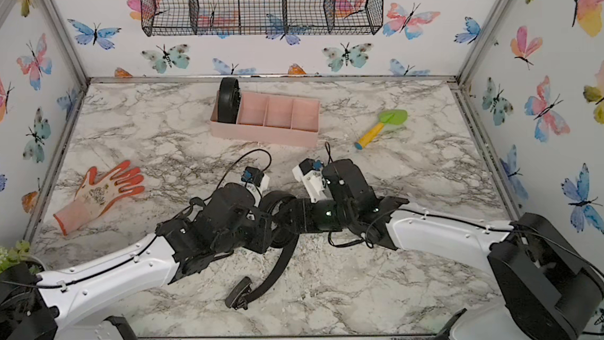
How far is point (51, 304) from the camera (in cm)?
43.5
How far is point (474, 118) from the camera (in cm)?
119.7
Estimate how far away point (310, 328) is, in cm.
79.9
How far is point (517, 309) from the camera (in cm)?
46.6
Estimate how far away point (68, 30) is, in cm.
112.5
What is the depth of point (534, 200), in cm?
100.0
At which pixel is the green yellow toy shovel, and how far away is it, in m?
(392, 118), 1.117 m
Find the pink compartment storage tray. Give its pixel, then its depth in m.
(270, 118), 1.144 m
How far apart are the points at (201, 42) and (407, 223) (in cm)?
80.5
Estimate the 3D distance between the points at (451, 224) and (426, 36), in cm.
75.5
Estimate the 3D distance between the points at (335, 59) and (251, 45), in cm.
26.3
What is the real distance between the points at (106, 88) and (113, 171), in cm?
32.3
